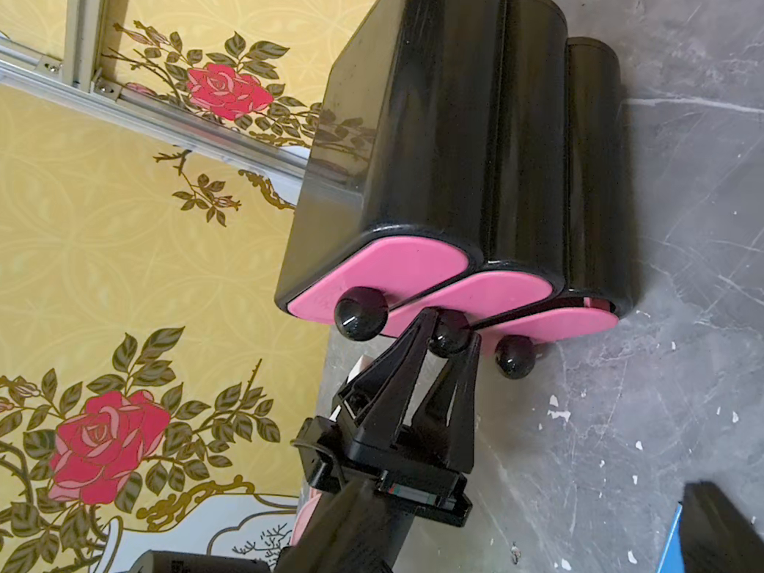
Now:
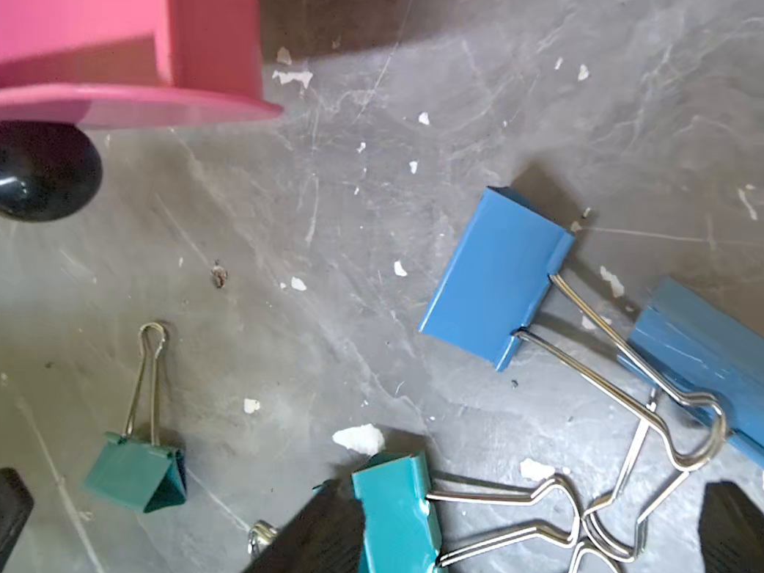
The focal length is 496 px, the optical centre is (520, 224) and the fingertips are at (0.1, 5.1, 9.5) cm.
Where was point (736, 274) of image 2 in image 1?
out of view
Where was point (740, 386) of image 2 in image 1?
out of view
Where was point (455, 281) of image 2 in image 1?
[666, 571]
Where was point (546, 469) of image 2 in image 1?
out of view
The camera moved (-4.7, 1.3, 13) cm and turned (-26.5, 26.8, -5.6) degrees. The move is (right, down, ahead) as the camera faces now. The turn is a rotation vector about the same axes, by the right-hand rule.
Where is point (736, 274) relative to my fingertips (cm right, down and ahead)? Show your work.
Same point in image 1: out of view, so can't triangulate
Depth by eye ≈ 15.1 cm
Right of the camera = (x - centre x) × depth / focal length = (736 - 520) × 15.1 / 496 = 6.6 cm
Down from the camera = (y - centre y) × depth / focal length = (274 - 224) × 15.1 / 496 = 1.5 cm
From the fingertips = (right, down, depth) - fingertips = (6.6, 1.5, 15.1) - (0.1, 5.1, 9.5) = (6.5, -3.6, 5.6) cm
If I closed now, would that point be between the fingertips? no
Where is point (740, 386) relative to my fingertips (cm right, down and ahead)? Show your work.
Same point in image 1: out of view, so can't triangulate
Depth by eye ≈ 13.7 cm
Right of the camera ≈ 6.1 cm
Down from the camera ≈ 4.2 cm
From the fingertips = (right, down, depth) - fingertips = (6.1, 4.2, 13.7) - (0.1, 5.1, 9.5) = (6.0, -0.9, 4.2) cm
If I closed now, would that point be between the fingertips? no
